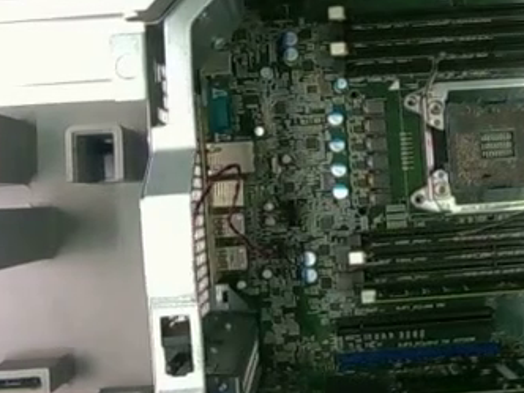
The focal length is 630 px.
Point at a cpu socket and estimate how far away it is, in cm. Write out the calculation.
Position in the image: (504, 138)
Edges: (493, 79), (502, 208)
Size in pixels = sqrt((502 - 493)^2 + (208 - 79)^2) = 129 px
Real size ≈ 7.4 cm
Distance from the camera = focal length * real size / size in pixels = 630 * 7.4 / 129 = 36.1 cm
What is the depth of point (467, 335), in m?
0.35
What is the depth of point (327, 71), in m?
0.36
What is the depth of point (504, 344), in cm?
35.5
